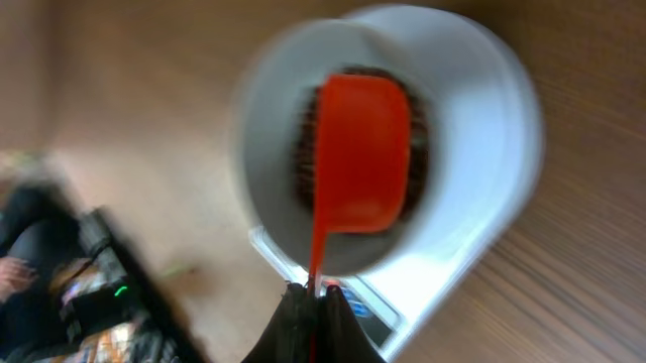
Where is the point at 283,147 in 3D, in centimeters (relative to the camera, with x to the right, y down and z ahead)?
(-2.3, -2.1, 20.3)

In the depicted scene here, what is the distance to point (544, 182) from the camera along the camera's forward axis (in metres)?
0.171

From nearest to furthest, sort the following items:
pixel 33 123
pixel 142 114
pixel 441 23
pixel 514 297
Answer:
pixel 441 23 < pixel 514 297 < pixel 142 114 < pixel 33 123

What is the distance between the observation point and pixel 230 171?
0.340m

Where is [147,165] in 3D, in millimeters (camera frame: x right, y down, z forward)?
(-242, -21, 459)

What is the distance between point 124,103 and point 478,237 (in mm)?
512

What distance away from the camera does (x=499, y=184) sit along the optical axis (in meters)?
0.152

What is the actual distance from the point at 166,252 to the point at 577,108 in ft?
1.532

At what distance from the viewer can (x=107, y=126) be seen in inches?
21.18

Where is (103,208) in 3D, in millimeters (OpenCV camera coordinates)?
(-392, 50, 588)

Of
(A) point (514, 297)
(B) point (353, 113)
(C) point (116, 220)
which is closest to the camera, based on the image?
(B) point (353, 113)

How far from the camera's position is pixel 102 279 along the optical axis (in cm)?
51.5

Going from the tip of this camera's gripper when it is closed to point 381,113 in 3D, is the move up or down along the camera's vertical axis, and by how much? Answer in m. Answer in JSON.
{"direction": "up", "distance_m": 0.056}

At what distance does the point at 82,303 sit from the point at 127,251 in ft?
0.344

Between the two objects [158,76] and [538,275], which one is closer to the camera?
[538,275]

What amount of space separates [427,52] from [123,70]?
1.573 ft

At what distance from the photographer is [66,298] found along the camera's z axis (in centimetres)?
42.2

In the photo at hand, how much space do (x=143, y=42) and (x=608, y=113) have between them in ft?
1.601

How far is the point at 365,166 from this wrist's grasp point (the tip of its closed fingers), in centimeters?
4.2

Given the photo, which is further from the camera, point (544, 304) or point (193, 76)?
point (193, 76)

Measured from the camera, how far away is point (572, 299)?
16.8cm

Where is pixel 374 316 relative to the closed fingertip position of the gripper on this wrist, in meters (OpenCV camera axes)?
(0.037, 0.057, 0.127)

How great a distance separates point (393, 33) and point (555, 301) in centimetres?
16.7

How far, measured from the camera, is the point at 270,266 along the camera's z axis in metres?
0.315

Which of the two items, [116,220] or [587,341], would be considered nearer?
[587,341]

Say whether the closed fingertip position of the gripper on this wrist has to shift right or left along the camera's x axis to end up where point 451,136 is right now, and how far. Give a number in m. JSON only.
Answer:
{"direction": "right", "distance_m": 0.064}

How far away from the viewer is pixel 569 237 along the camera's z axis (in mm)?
166
